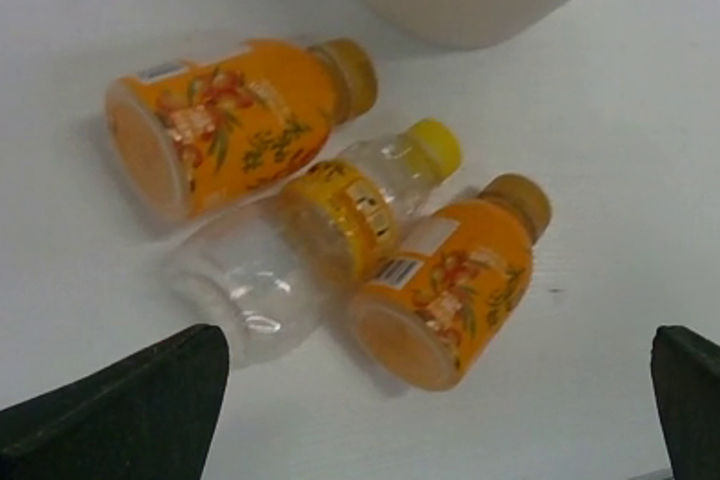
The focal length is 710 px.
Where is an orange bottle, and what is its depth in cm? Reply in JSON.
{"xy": [208, 133], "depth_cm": 27.6}
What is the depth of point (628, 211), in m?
0.440
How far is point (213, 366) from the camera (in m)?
0.146
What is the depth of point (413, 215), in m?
0.349
